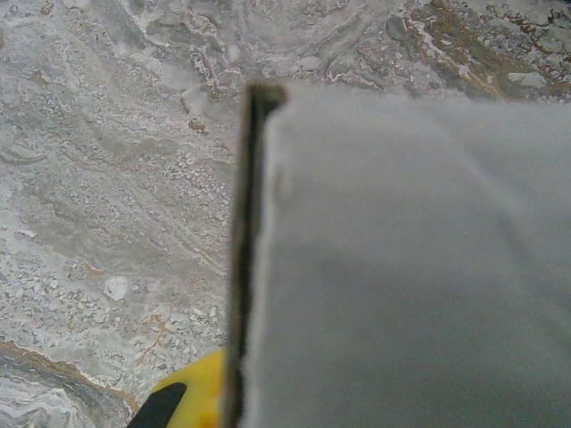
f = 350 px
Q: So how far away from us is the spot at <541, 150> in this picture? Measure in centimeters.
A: 14.5 centimeters.
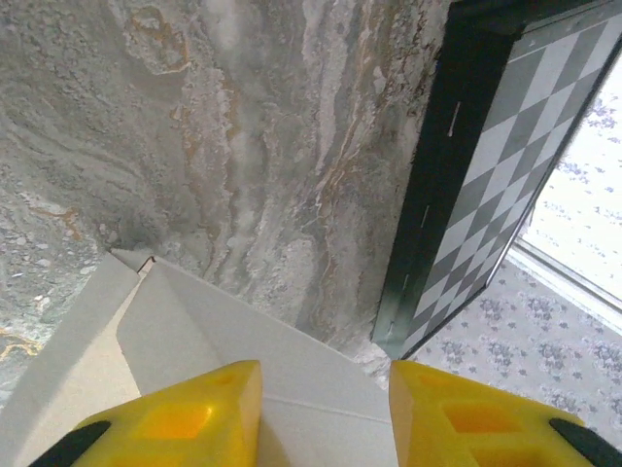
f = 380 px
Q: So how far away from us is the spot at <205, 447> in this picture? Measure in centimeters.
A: 5.5 centimeters.
